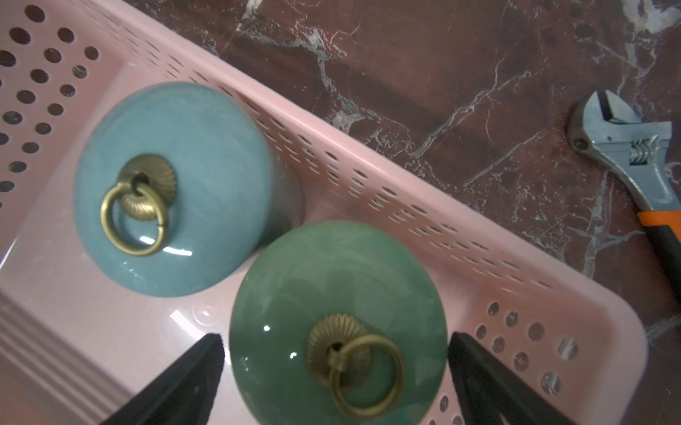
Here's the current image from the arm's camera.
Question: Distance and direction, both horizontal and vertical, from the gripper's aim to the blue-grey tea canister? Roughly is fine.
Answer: 5 cm to the left, 6 cm up

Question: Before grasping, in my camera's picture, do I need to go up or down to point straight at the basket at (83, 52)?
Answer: up

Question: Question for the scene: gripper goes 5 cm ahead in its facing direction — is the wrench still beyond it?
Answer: yes

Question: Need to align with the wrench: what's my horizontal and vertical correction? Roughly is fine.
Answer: 19 cm to the right, 7 cm up

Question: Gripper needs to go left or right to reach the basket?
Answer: left

